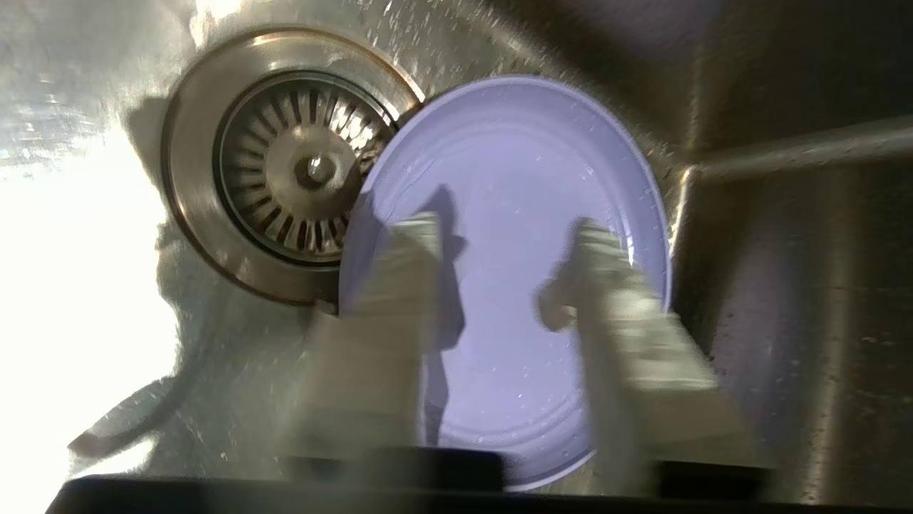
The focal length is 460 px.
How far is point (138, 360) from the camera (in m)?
0.169
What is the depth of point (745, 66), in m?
0.237
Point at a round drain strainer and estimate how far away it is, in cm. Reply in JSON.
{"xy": [284, 165], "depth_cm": 19.3}
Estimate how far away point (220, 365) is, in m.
0.187
